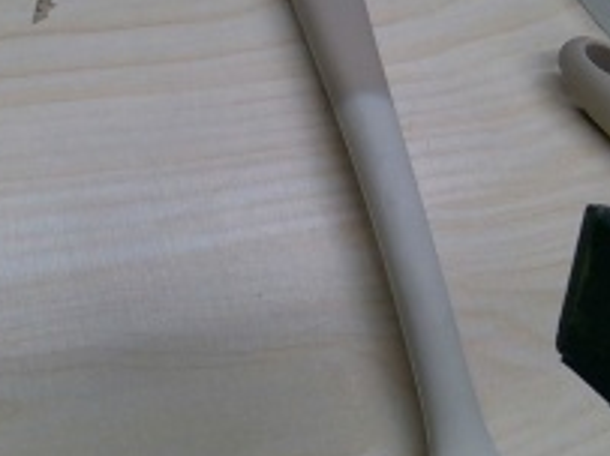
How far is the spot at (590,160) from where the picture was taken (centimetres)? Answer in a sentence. The range from the camera to the spot at (590,160) is 21.2 cm.
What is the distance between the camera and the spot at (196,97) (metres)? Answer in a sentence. Looking through the camera, the spot at (196,97) is about 0.195 m away.
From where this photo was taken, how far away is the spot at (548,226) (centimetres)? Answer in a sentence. From where the picture was taken, the spot at (548,226) is about 20.1 cm away.
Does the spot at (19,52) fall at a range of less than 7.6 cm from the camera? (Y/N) N
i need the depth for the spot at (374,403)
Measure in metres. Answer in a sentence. Relative to the camera, the spot at (374,403) sits at a depth of 0.171 m.
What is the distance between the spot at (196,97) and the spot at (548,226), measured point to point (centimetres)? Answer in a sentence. The Euclidean distance from the spot at (196,97) to the spot at (548,226) measures 11.0 cm.
